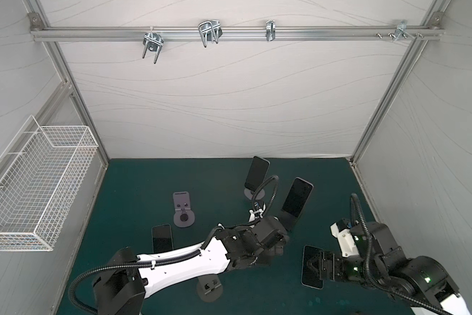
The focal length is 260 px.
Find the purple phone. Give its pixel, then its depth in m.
(295, 203), 0.980 m
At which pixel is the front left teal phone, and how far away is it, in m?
(311, 266), 0.665 m
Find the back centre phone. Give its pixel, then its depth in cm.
(258, 168), 101.3 cm
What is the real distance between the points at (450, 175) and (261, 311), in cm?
69.0
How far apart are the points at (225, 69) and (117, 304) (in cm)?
80.9
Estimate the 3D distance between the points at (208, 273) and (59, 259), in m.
0.665
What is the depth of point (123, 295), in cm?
42.2
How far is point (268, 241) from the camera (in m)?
0.593
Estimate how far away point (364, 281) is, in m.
0.552
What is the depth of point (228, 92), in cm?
100.2
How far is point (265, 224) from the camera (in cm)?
59.7
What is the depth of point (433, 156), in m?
0.830
